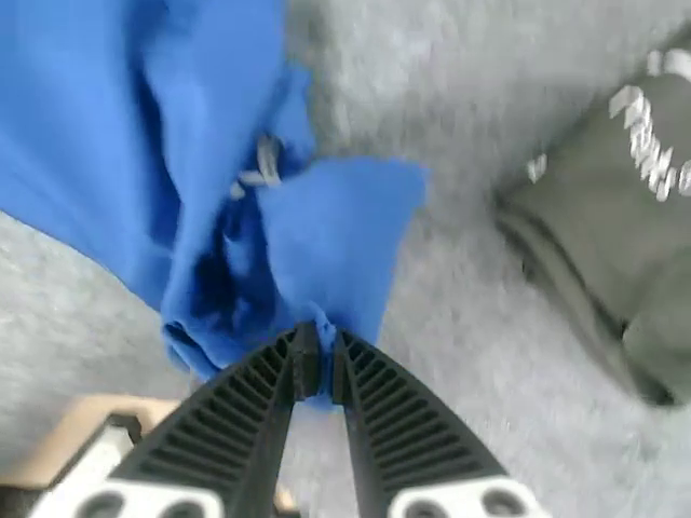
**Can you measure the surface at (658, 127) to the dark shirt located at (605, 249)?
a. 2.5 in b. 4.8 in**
a.

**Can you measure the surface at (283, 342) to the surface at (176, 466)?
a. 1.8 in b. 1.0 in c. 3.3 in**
a.

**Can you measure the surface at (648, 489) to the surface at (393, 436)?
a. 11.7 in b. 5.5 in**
a.

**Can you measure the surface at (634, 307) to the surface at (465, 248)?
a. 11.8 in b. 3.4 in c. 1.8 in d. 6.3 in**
b.

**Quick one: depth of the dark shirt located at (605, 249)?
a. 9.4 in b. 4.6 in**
a.

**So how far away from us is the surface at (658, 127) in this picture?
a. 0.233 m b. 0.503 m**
a.

